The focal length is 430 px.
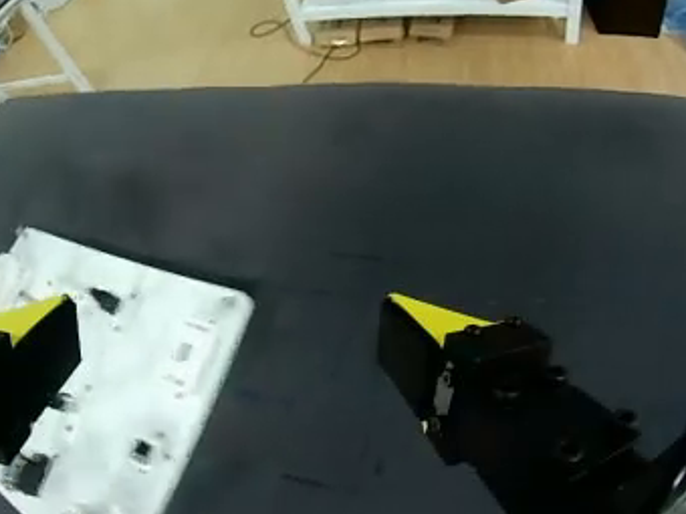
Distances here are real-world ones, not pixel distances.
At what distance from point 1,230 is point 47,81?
2111 millimetres

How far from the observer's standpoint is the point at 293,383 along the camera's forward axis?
0.273 m

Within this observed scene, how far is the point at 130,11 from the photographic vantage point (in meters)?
2.084

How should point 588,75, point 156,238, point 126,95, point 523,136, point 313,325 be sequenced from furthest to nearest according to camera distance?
point 588,75 > point 126,95 > point 156,238 > point 523,136 > point 313,325

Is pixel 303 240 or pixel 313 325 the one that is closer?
pixel 313 325

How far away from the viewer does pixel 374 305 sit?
28.8cm

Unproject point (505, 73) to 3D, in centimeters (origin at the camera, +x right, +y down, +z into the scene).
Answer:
(56.8, -56.4, 125.9)

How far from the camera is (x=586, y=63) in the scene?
1.193 m

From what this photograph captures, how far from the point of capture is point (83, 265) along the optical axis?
34.8cm

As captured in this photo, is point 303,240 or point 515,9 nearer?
point 303,240

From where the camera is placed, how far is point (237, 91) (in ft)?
1.392

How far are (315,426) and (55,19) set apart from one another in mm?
3670

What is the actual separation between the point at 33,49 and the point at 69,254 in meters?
2.998

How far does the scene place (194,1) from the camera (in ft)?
6.305

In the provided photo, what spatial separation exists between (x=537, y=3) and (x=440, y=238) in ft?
4.436

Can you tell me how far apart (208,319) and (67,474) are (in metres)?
0.179

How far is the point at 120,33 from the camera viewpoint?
1.958m

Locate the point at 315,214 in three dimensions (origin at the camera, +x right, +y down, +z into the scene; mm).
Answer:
(-21, -33, 331)

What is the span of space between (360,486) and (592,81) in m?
1.406

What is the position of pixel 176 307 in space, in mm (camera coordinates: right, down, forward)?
(-124, 42, 310)

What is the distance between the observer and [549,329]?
0.825 feet

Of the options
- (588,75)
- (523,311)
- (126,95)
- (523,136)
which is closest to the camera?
(523,311)
